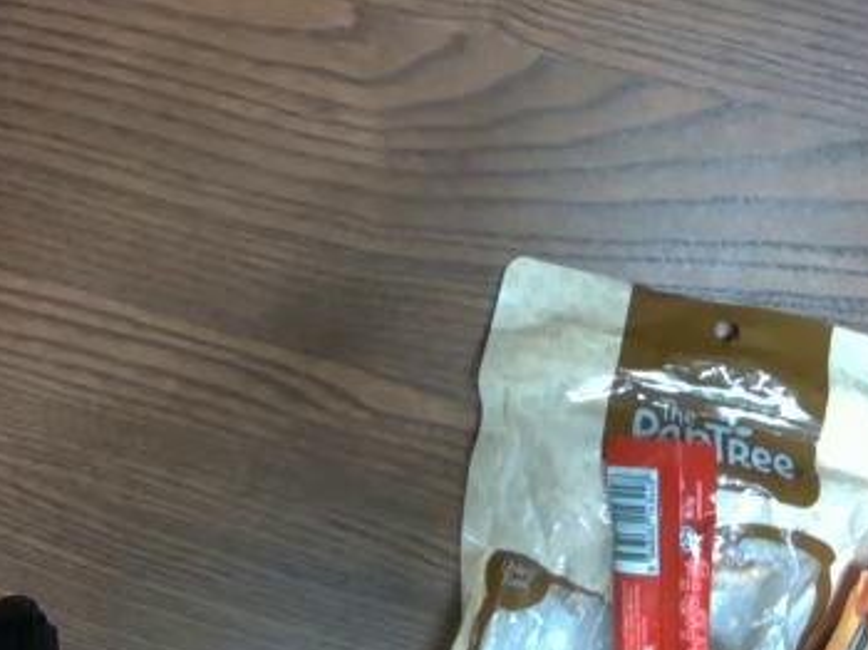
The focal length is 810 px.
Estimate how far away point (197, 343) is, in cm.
28.7
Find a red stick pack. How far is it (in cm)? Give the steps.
Position in the image: (658, 470)
Opposite edges: (616, 621), (708, 621)
Apparent span = 708 - 616 = 92 px
Physical span ≈ 2.8 cm
Depth = focal length × physical span / apparent span = 810 × 2.8 / 92 = 24.7 cm
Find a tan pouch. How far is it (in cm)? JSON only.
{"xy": [621, 358], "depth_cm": 26.5}
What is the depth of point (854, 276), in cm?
27.3
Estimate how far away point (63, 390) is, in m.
0.291
